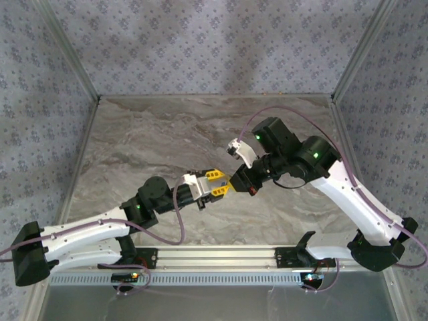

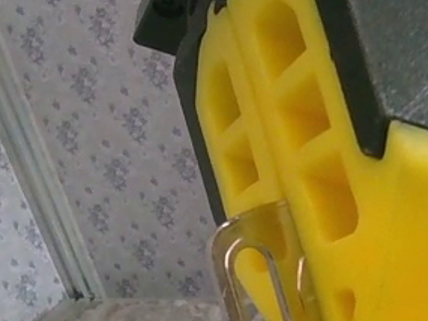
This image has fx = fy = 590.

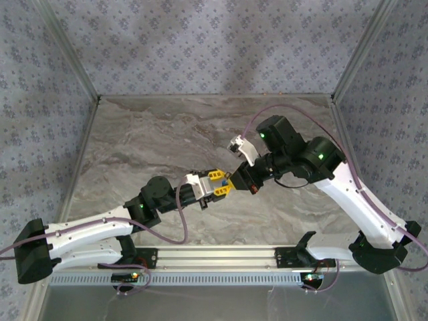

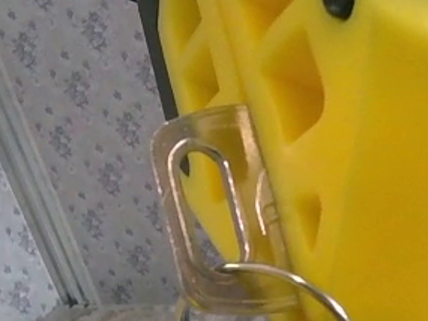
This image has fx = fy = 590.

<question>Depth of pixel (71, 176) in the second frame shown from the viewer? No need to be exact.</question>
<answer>Approximately 89 centimeters.</answer>
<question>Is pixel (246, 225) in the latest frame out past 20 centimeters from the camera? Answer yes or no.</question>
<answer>No.</answer>
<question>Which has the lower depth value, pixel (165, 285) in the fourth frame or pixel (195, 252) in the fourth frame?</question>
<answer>Going with pixel (195, 252) in the fourth frame.</answer>
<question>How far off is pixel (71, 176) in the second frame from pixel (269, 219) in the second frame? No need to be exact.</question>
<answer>About 83 centimeters apart.</answer>
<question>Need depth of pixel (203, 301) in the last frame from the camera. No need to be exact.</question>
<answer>Pixel (203, 301) in the last frame sits about 6 centimeters away.</answer>
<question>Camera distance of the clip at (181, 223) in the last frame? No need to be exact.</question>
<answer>Roughly 6 centimeters from the viewpoint.</answer>
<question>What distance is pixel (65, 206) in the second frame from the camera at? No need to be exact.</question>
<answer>Somewhere near 91 centimeters.</answer>
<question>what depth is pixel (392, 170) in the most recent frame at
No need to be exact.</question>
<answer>Maybe 6 centimeters.</answer>
